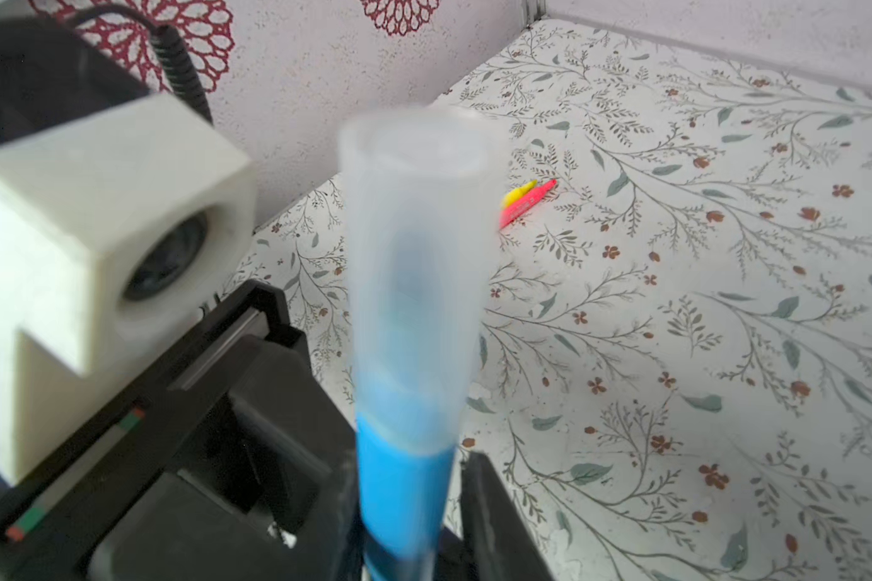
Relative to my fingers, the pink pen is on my right.
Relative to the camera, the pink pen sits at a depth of 50 cm.
